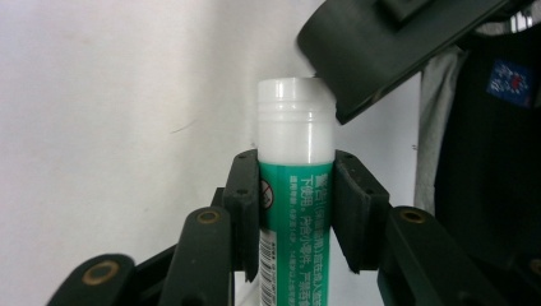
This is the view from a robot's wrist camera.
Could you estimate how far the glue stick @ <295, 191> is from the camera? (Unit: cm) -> 7.4 centimetres.
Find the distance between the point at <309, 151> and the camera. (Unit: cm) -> 7.4 centimetres.
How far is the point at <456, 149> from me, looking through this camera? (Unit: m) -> 0.283 metres.
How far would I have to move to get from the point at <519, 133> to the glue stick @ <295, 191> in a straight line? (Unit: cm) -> 30.4 centimetres.
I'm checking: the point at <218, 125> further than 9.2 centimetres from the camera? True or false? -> True.
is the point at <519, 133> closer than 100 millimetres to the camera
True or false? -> False.
